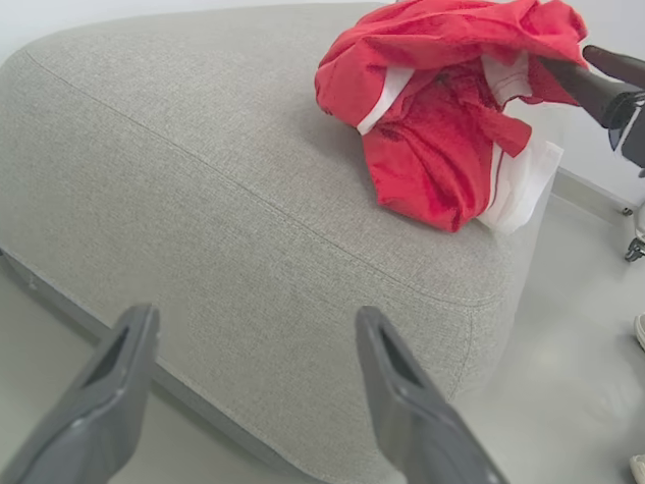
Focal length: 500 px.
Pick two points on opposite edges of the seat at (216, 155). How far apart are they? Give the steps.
True size ≈ 52.0 cm
Edges: (52, 34), (496, 363)
Size in the image = √((496 − 52)² + (363 − 34)²) = 553 px
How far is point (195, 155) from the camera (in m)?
0.41
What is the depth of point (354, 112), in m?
0.38
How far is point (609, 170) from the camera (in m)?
1.43
